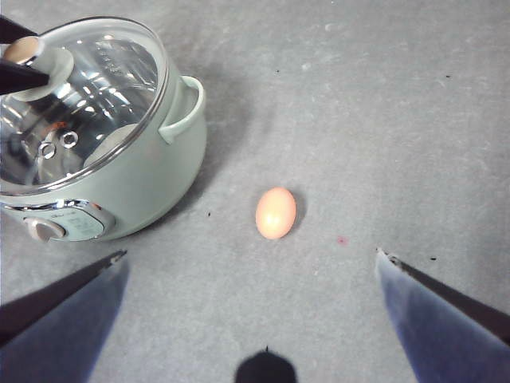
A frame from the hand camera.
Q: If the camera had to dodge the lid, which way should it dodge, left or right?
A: right
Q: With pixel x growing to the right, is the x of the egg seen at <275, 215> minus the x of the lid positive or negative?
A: positive
